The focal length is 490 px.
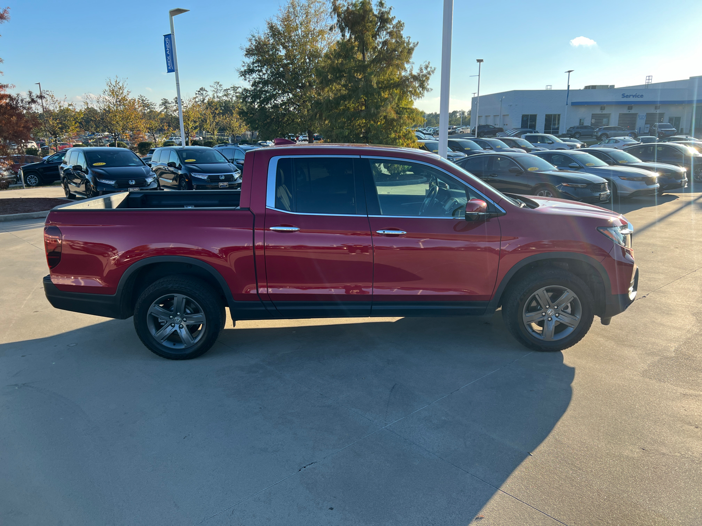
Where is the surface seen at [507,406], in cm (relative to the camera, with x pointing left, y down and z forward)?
(-122, 111, 379)

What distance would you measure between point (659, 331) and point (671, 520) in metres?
3.07

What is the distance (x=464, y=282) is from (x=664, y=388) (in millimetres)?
1836

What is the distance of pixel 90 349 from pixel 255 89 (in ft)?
78.9

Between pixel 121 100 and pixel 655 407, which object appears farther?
pixel 121 100

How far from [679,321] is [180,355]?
5.39 m

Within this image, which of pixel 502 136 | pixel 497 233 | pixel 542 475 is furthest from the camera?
pixel 502 136

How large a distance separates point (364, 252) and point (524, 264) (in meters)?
1.49

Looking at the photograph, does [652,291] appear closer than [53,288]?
No

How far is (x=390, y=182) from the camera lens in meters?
4.57

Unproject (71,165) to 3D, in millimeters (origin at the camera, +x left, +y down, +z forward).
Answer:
(8661, -3028, 15164)

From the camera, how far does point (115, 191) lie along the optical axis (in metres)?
13.5

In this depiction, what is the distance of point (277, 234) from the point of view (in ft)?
14.4

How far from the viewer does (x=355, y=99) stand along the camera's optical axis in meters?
14.6

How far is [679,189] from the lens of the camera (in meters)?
17.9

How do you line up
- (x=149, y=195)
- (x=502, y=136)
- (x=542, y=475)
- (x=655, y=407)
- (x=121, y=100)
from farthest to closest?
(x=502, y=136)
(x=121, y=100)
(x=149, y=195)
(x=655, y=407)
(x=542, y=475)

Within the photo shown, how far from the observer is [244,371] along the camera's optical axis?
14.5 feet

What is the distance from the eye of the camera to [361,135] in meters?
15.3

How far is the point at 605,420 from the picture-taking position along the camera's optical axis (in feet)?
11.8

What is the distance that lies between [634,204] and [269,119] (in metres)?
19.1

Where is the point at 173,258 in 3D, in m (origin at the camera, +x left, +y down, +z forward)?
(1.62, -0.04, 4.46)

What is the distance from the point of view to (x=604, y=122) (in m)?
61.1
